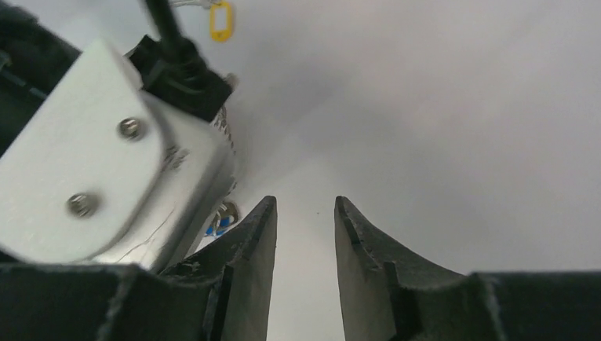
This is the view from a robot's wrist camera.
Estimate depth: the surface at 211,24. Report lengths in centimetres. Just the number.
34.8
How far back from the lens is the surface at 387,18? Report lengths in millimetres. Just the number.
335
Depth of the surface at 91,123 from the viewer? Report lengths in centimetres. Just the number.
7.7
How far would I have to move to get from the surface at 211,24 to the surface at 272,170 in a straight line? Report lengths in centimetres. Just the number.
17.7
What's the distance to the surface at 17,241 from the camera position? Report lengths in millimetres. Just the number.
74
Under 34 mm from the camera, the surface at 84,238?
No
